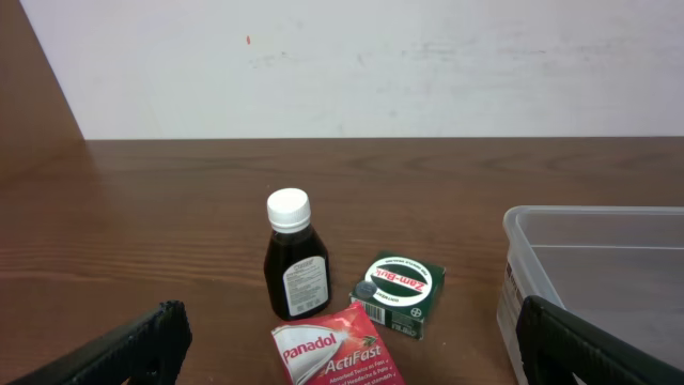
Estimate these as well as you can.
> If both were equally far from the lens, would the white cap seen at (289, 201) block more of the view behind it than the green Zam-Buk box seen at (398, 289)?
no
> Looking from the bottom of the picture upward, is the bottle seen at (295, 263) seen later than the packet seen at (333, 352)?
yes
